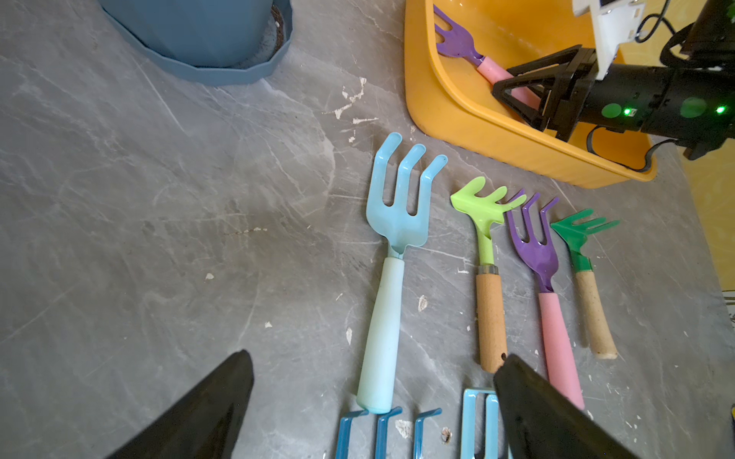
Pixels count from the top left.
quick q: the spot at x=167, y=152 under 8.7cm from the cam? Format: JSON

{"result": false}

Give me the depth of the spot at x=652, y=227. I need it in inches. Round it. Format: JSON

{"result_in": 17}

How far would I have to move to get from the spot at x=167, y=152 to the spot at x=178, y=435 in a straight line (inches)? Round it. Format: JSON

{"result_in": 7}

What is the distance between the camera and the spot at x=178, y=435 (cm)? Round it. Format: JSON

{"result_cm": 6}

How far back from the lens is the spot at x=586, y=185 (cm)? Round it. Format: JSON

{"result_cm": 35}

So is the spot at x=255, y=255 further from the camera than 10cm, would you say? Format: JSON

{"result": true}

